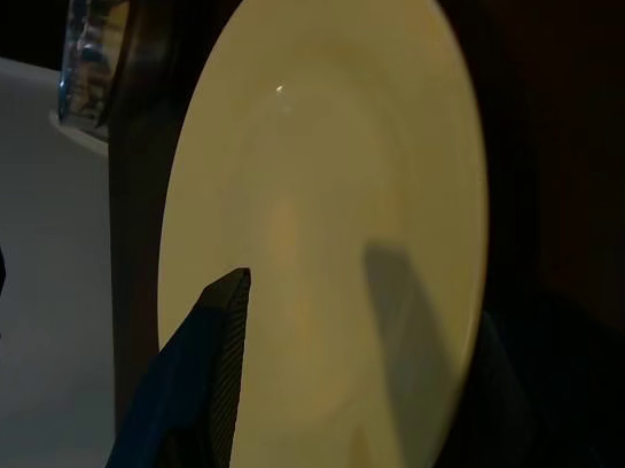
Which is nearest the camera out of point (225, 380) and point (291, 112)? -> point (225, 380)
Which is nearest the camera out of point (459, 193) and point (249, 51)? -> point (459, 193)
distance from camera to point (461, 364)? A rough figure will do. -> approx. 0.09 metres
